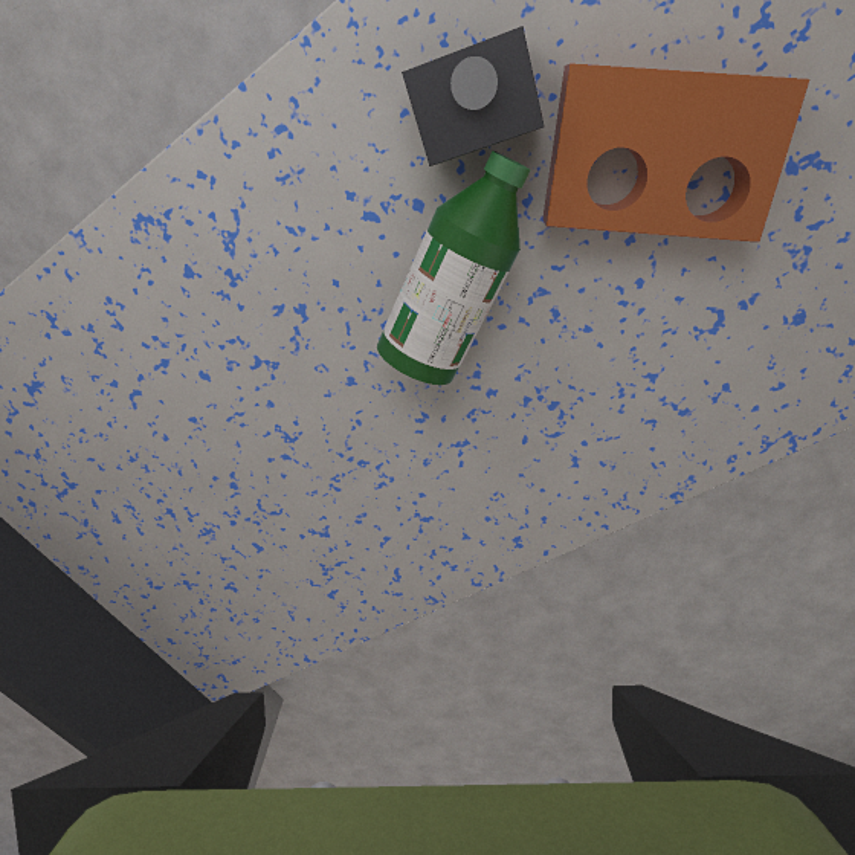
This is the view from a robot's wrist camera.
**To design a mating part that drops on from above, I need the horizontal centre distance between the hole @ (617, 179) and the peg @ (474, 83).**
11.8 cm

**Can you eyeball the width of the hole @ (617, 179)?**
4.2 cm

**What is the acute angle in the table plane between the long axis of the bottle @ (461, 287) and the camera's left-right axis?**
66 degrees

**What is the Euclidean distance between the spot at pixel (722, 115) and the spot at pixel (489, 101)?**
15.8 cm

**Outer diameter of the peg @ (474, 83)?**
3.0 cm

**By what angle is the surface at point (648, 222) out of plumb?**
90 degrees

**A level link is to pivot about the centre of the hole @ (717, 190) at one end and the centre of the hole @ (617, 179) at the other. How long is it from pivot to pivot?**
7.1 cm

